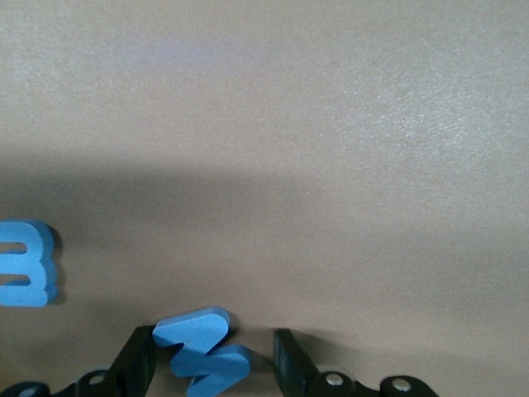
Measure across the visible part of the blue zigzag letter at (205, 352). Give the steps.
Physical size ≈ 3.5 cm
Edges: (184, 314), (226, 388)
Apparent size = sqrt((226 - 184)^2 + (388 - 314)^2) = 85 px
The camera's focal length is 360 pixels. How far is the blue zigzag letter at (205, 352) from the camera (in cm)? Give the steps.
Distance from the camera = focal length * physical size / apparent size = 360 * 3.5 / 85 = 14.8 cm
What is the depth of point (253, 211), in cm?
14.2
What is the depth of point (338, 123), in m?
0.134
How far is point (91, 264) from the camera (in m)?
0.151
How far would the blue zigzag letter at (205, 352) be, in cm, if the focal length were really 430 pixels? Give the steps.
Distance from the camera = focal length * physical size / apparent size = 430 * 3.5 / 85 = 17.7 cm
